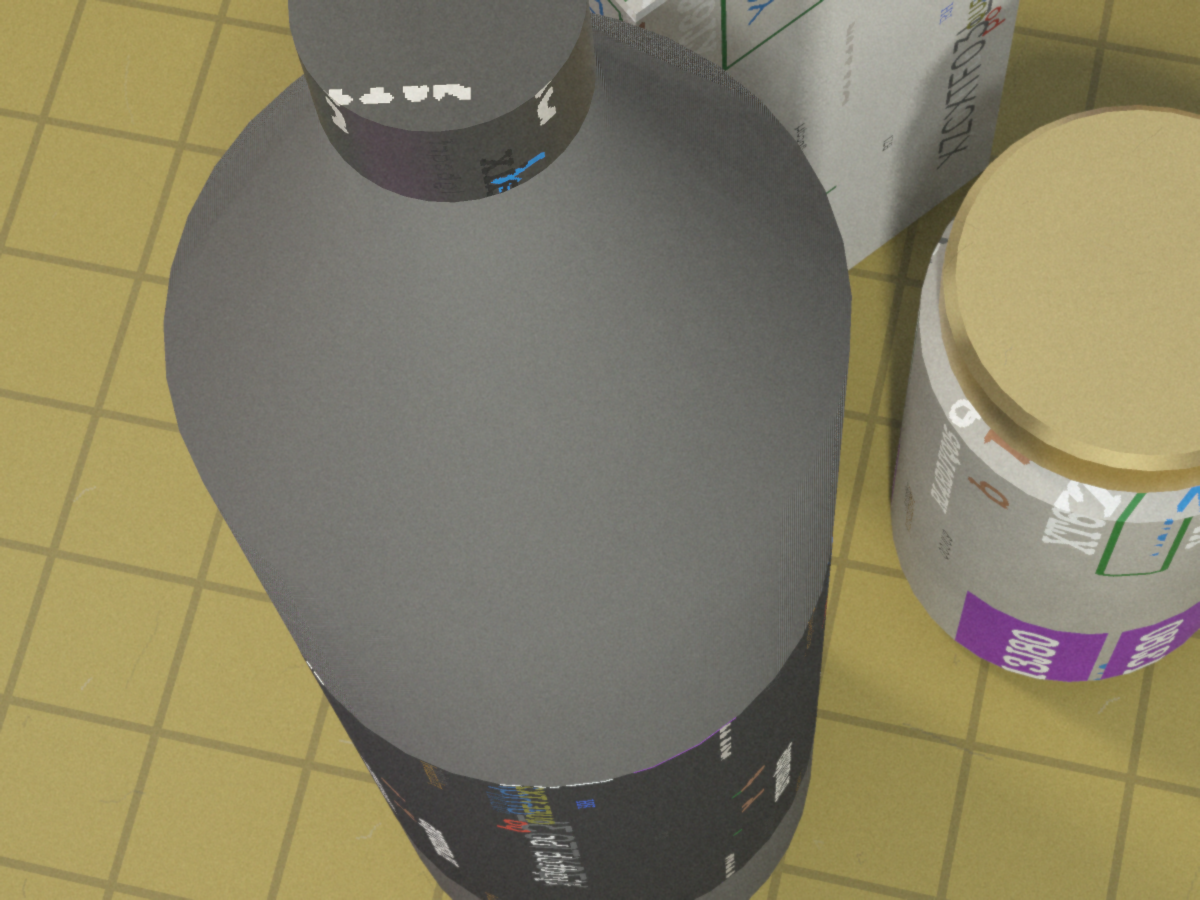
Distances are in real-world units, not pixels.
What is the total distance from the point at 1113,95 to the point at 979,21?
0.090 meters

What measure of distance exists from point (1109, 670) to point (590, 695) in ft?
0.724

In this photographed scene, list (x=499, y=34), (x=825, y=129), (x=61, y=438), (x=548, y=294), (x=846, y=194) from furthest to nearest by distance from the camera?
1. (x=61, y=438)
2. (x=846, y=194)
3. (x=825, y=129)
4. (x=548, y=294)
5. (x=499, y=34)

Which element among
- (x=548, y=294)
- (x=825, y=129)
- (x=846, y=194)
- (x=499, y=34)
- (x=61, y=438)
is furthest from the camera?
(x=61, y=438)

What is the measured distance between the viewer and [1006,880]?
0.541 m

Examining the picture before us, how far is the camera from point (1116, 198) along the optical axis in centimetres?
45.2

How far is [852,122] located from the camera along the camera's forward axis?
0.520m

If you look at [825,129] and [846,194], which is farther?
[846,194]

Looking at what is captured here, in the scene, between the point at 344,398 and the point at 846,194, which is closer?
the point at 344,398

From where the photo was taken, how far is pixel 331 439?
0.307 metres

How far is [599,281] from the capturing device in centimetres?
29.1

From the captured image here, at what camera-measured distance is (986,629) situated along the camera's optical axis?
0.533m

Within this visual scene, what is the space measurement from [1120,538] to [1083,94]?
17.2 cm

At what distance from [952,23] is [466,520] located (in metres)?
0.239

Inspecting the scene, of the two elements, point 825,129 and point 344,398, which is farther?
point 825,129

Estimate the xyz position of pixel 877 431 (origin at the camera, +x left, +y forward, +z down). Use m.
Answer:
(-0.060, 0.576, -0.004)

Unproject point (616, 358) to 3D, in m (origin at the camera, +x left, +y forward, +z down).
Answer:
(-0.002, 0.298, -0.010)

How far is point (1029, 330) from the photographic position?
0.444 meters

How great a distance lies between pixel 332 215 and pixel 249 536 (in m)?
0.056

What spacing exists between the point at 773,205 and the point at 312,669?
0.401 ft

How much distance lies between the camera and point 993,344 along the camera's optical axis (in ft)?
1.456

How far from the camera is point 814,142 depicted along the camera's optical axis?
20.26 inches

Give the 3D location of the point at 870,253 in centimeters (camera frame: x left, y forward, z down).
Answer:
(-6.0, 59.0, -4.4)
